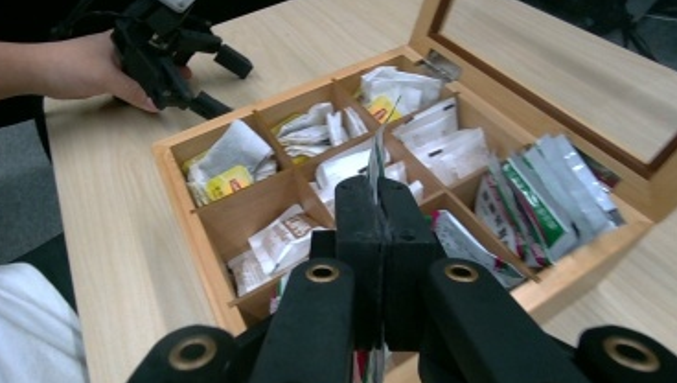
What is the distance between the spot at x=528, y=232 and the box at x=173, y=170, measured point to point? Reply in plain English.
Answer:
The distance separating the spot at x=528, y=232 and the box at x=173, y=170 is roughly 8.7 in.
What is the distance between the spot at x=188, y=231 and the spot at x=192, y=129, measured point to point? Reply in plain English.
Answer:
The distance separating the spot at x=188, y=231 and the spot at x=192, y=129 is roughly 3.7 in.
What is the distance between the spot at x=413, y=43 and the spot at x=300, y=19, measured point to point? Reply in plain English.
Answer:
The distance separating the spot at x=413, y=43 and the spot at x=300, y=19 is roughly 10.1 in.
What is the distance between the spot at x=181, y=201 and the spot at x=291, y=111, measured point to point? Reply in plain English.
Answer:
The distance separating the spot at x=181, y=201 and the spot at x=291, y=111 is roughly 4.6 in.
